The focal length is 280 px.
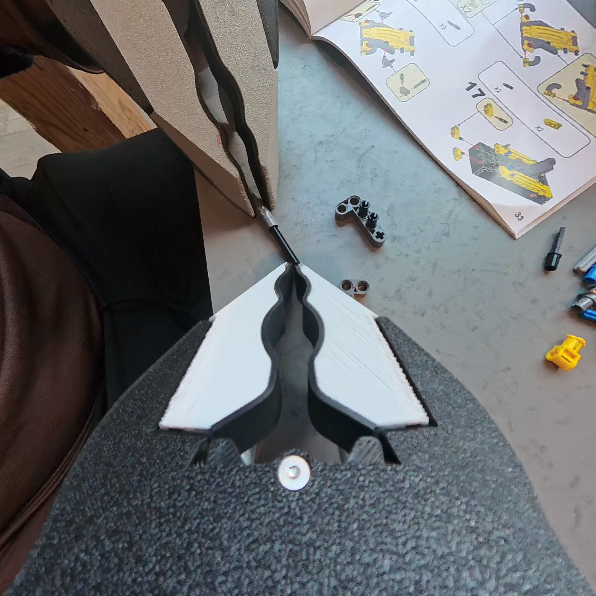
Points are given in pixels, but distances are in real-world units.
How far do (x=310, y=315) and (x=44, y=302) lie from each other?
0.773ft

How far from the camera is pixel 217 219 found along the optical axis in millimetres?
165

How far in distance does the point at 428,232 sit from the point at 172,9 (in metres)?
0.163

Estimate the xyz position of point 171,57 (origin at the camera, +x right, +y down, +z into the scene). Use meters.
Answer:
(-0.052, -0.100, 0.114)

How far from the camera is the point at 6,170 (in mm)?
1055

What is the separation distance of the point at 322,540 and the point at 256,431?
3.1cm

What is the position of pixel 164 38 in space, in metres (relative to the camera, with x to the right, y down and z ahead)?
(-0.054, -0.105, 0.111)

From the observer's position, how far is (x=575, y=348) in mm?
127

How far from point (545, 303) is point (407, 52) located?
0.536 ft

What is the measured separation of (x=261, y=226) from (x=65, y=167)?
12.08 inches

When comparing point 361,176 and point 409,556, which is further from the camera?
point 361,176

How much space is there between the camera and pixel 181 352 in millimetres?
83

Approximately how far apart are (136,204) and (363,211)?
26.7 centimetres

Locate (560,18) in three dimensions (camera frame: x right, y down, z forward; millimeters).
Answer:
(157, -168, 166)

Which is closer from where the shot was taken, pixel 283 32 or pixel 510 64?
pixel 510 64

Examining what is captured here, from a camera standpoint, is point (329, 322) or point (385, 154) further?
point (385, 154)

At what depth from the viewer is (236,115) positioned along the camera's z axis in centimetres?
13.7

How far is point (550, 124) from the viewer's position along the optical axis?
15.6 cm

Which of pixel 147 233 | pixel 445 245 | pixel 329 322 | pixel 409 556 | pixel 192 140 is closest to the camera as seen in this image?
pixel 409 556

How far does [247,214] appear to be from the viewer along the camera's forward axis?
15.9 cm

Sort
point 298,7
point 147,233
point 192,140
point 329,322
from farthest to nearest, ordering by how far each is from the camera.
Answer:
1. point 147,233
2. point 298,7
3. point 192,140
4. point 329,322

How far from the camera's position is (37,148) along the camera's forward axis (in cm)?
106.5

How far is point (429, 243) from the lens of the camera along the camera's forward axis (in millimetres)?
151
